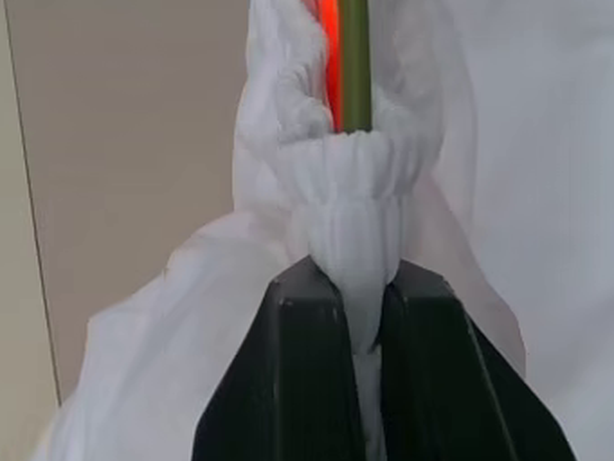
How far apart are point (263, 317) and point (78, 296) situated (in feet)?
0.84

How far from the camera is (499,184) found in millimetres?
258

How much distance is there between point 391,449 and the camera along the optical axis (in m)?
0.07

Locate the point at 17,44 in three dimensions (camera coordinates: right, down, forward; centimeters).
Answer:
(-16.1, -10.4, 38.9)

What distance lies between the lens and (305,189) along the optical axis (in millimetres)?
82

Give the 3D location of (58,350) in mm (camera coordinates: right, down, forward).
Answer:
(-108, 52, 306)

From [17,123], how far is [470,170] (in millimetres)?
242

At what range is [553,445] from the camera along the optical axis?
0.07m

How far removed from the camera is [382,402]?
0.08 m

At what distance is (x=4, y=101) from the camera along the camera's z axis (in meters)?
0.38

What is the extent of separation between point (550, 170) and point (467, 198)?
0.099 feet

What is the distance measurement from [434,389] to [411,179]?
26 mm

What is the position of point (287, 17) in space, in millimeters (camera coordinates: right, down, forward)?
(-3, -31, 105)

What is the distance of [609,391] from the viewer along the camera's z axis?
0.742ft

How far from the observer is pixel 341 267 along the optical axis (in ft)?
0.26

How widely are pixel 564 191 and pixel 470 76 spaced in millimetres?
58

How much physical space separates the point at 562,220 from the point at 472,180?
34 millimetres

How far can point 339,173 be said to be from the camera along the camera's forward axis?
0.262 ft
